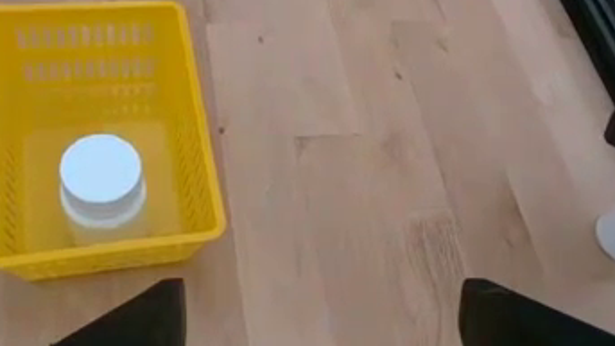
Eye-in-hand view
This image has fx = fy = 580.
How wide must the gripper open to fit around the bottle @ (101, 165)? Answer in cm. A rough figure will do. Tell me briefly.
The real width of the bottle @ (101, 165) is roughly 3 cm.
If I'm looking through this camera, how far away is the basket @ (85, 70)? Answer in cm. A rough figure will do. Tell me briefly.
Along the camera's viewing axis, the basket @ (85, 70) is 34 cm out.
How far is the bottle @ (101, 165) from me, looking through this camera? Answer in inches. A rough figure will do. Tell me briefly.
The camera sees the bottle @ (101, 165) at a depth of 10 in.
